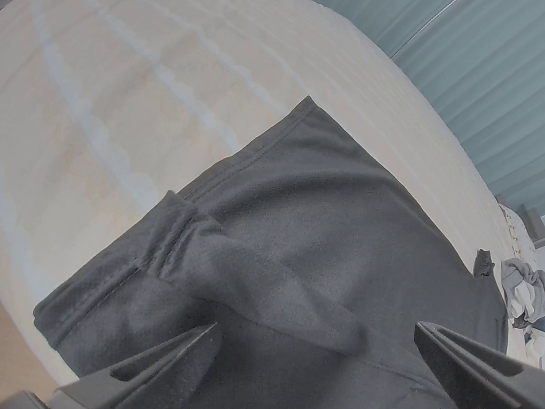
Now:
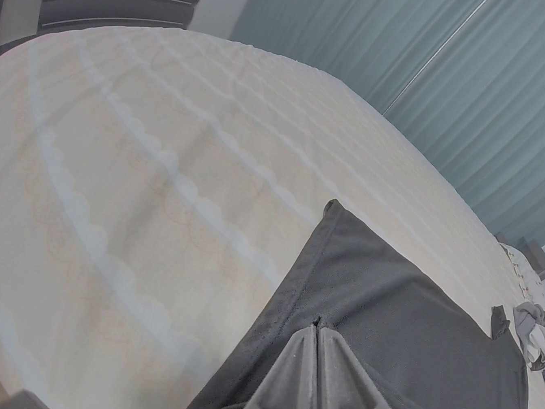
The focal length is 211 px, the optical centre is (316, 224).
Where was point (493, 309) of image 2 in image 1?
[480, 251]
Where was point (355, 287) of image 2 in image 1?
[315, 166]
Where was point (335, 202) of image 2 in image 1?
[308, 98]
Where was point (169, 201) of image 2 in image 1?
[148, 82]
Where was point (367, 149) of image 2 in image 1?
[360, 76]
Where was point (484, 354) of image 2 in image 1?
[463, 287]
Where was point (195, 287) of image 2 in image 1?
[158, 141]
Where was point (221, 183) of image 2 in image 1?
[197, 73]
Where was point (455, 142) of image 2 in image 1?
[465, 95]
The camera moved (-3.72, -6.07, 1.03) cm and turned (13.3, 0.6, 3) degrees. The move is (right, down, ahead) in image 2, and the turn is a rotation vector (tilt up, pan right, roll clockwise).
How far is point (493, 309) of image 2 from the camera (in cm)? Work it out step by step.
Same point in image 1: (480, 251)
Lens distortion: too large to triangulate
Estimated depth ~ 37.6 cm
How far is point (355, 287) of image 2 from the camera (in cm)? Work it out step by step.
Same point in image 1: (315, 166)
Lens distortion: small
Without the rotation = (315, 166) rotated by (-13.3, -0.6, -3) degrees = (311, 217)
Shift in y = 217 - 287 = -70 px
Pixels from centre = 217 - 224 = -7 px
Depth = (focal length * move down - pixels from centre * move ahead) / shift = (211 * (-6.07) - (-7) * 1.03) / (-70) = (-1280.77 - (-7.21)) / (-70) = -1273.56 / (-70) = 18.2 cm
